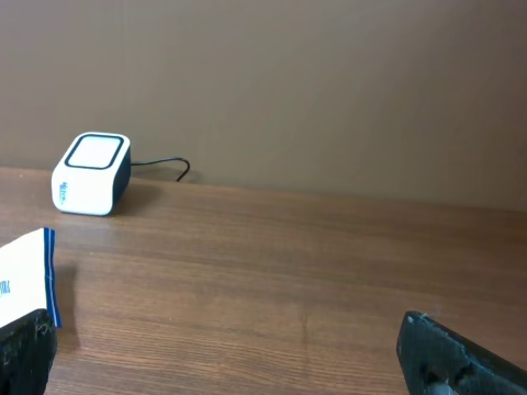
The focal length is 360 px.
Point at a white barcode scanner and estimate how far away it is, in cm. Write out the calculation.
Pixel: (92, 170)
Opposite edges: (55, 169), (130, 177)
Apparent span = √((130 − 55)² + (177 − 169)²) = 75 px
Actual span ≈ 10.7 cm
Distance from the camera = focal length × actual span / apparent span = 360 × 10.7 / 75 = 51.4 cm
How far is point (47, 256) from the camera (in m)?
0.350
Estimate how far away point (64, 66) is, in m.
0.579
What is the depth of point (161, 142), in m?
0.621
